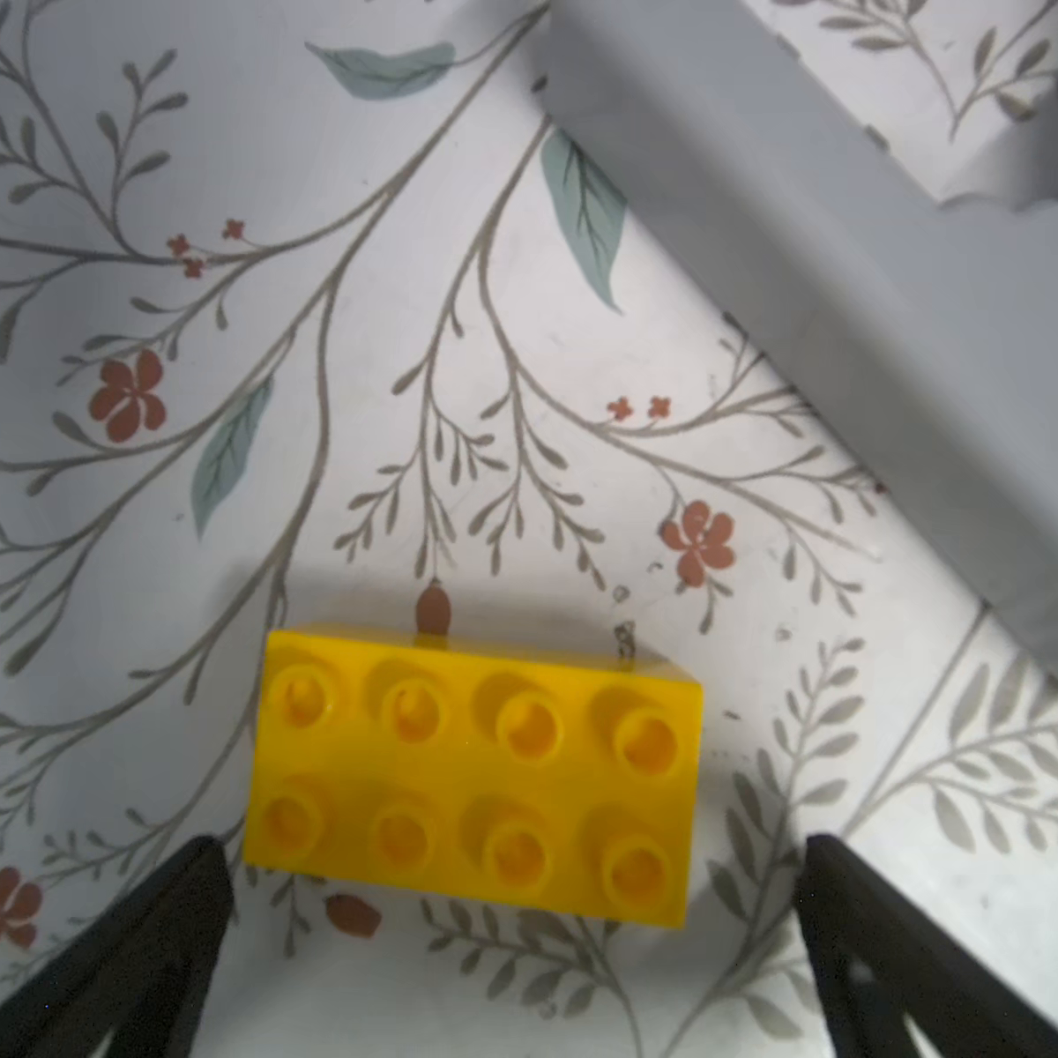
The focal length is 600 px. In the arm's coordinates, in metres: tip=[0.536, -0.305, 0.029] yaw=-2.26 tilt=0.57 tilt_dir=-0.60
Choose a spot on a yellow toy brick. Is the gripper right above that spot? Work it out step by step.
Yellow toy brick: at (458, 769)
Going straight down, the gripper lands at: (508, 864)
Error right in the picture ≈ -0.007 m
Error up in the picture ≈ 0.016 m
Picture right, in the arm's axes = (cos(yaw), sin(yaw)) = (cos(-2.26), sin(-2.26)) = (-0.636, -0.772)
Picture up, in the arm's axes = (-sin(yaw), cos(yaw)) = (0.772, -0.636)
Move = error right × picture right + error up × picture up = -0.007 × (-0.636, -0.772) + 0.016 × (0.772, -0.636) = (0.017, -0.005) m
Goal = tip + move = (0.536, -0.305) + (0.017, -0.005) = (0.553, -0.310) m
Length of the move = √(0.017² + (-0.005)²) = 0.018 m
Lined up (within 0.02 m)? 0.018 < 0.02, so yes
